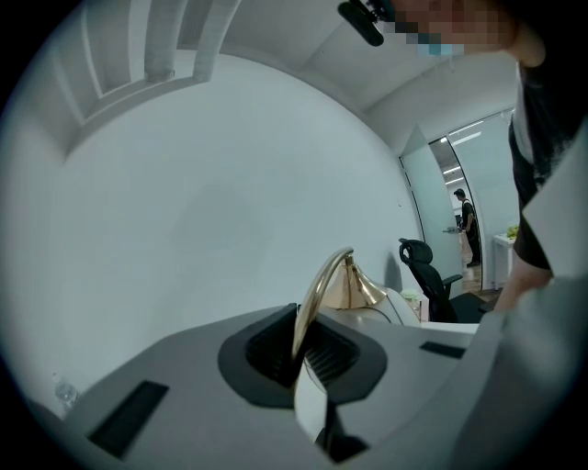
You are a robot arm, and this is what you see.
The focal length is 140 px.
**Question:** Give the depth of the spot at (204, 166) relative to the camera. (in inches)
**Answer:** 14 in.

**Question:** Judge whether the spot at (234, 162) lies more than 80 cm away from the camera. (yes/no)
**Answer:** No.

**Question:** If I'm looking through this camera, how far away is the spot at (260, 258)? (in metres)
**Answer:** 0.41 m.

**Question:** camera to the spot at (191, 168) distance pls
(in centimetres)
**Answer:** 34 cm.

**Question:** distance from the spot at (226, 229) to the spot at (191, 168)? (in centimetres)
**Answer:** 22 cm.

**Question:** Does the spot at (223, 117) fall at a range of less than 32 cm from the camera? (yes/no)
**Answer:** No.

